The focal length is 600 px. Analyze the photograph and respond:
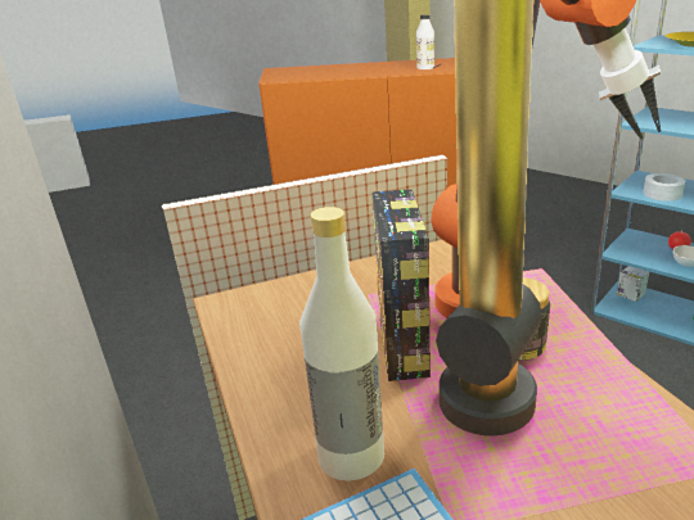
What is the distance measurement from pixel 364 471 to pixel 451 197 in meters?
0.42

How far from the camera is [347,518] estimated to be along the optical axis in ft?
1.94

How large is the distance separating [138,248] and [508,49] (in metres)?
2.50

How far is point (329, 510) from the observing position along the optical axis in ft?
1.98

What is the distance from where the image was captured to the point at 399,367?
783 millimetres

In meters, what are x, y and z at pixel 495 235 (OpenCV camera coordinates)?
(0.151, -0.025, 0.594)

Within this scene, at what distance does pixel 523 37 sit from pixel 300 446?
502 millimetres

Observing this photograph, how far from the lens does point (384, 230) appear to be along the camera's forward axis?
724 millimetres

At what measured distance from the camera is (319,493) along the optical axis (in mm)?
641

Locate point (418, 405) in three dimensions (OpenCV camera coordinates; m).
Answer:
(0.091, 0.184, 0.748)

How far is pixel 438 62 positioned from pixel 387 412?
64.85 inches

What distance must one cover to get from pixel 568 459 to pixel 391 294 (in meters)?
0.28

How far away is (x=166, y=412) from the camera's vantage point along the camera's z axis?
5.790 ft

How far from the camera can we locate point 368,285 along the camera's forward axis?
1.03 metres

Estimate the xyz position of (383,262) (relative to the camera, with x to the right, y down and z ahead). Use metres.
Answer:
(0.045, 0.003, 0.710)

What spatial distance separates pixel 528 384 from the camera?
71.0 cm

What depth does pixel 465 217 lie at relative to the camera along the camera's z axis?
605mm
